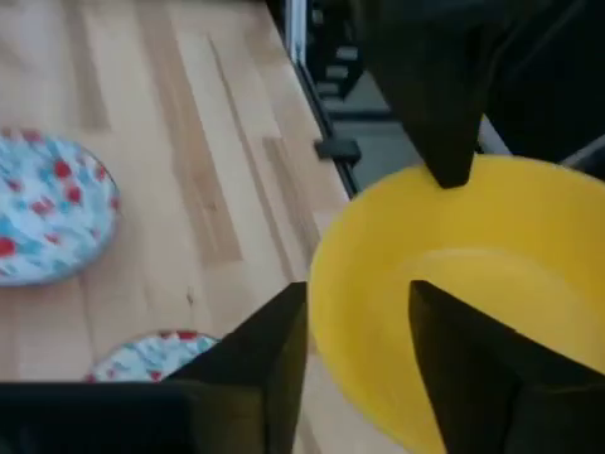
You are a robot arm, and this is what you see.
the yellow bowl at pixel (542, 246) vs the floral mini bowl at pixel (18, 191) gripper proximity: The yellow bowl.
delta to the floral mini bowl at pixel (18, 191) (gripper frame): Left by 24.9 cm, down by 2.2 cm and forward by 20.7 cm.
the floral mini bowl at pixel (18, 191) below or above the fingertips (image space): Above.
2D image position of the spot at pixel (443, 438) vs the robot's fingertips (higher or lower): Lower.
